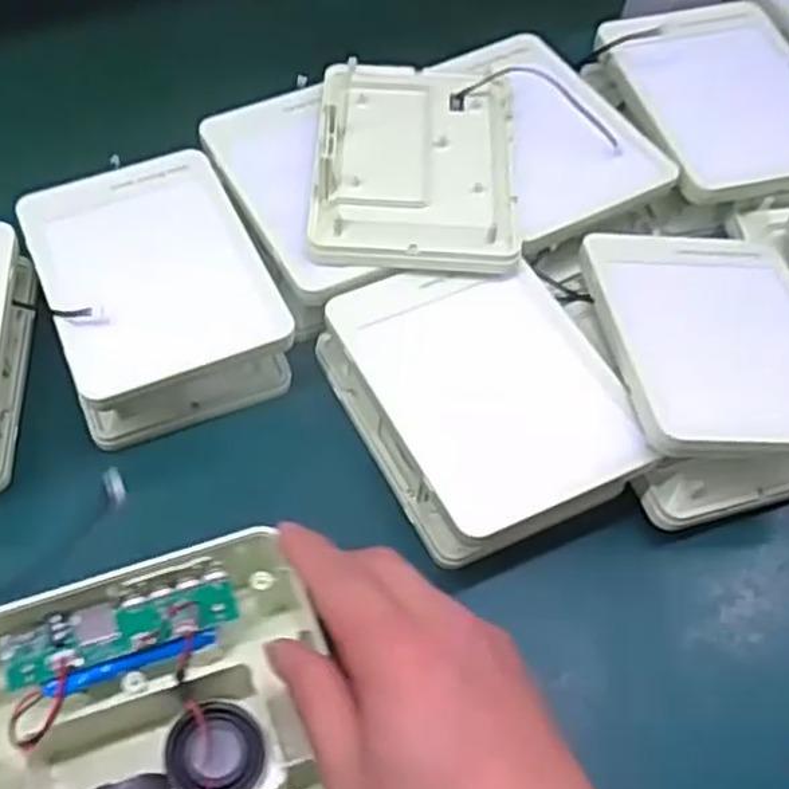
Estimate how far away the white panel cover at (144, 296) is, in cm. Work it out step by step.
Edge pixels: (120, 168), (206, 420)
Real size ≈ 13.3 cm
Apparent size = √((206 - 120)² + (420 - 168)²) = 266 px
Focal length ≈ 860 px
Distance from the camera = focal length × real size / apparent size = 860 × 13.3 / 266 = 43.0 cm
